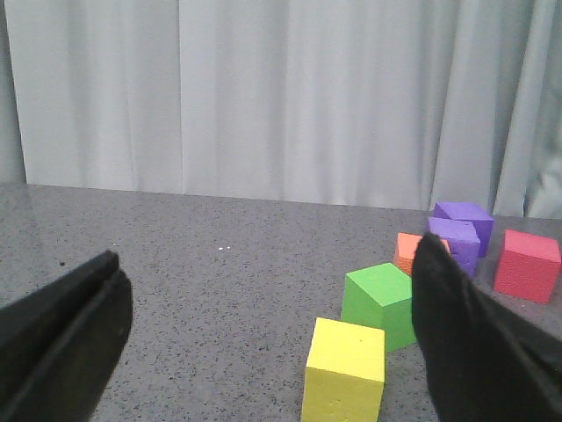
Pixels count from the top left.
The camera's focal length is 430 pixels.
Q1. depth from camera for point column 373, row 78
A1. about 69.7 cm

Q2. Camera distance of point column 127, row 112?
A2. about 74.3 cm

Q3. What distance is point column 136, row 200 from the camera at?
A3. about 75.4 cm

